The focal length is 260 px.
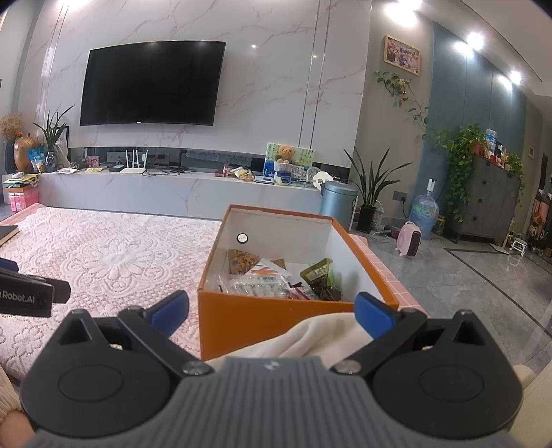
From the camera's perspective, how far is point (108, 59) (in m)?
1.43

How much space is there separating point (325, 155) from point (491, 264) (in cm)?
192.2

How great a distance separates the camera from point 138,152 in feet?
6.08

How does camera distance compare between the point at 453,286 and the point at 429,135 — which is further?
the point at 429,135

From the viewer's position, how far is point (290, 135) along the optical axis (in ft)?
6.56

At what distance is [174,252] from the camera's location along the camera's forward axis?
0.51 metres

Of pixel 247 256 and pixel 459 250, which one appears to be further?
pixel 459 250

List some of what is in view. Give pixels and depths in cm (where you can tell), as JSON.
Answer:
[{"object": "orange box", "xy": [276, 320], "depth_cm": 25.9}, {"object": "snacks", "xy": [276, 281], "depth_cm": 40.1}, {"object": "cream cloth", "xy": [310, 338]}]

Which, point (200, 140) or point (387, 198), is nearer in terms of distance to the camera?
point (200, 140)

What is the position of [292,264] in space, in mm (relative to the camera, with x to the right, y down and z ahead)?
(41, 67, 545)

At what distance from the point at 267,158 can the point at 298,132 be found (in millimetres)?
330

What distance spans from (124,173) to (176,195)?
17.89 inches

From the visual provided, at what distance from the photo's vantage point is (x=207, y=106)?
1741 millimetres

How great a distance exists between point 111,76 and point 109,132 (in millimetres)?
491

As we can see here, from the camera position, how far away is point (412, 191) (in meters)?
2.30

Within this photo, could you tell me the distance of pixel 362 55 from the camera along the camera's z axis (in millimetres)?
1775

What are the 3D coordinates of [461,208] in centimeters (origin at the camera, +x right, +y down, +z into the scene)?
(194.1, -25.4, 214.8)

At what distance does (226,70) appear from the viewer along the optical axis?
1.72m
